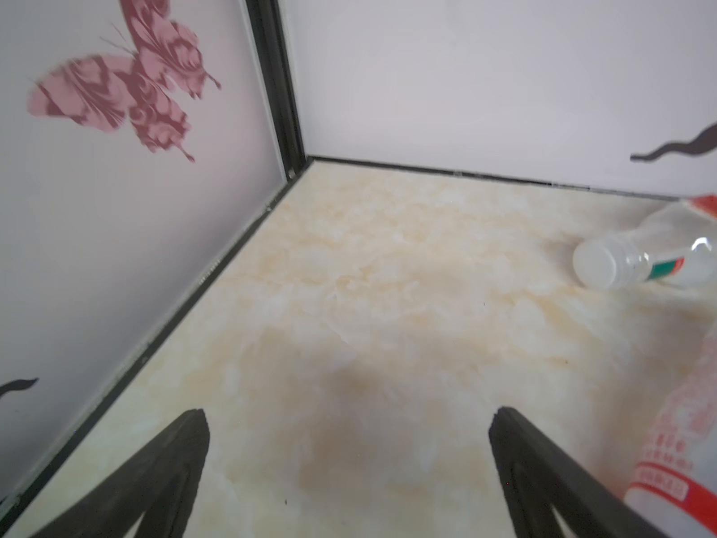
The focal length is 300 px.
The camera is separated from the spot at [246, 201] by 427 mm.
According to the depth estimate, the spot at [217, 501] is 185 mm from the camera.
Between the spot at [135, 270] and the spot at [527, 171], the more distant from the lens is the spot at [527, 171].
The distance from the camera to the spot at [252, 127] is 413 mm.
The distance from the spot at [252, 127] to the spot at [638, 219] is 480 mm.
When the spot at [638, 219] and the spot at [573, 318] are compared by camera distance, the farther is the spot at [638, 219].
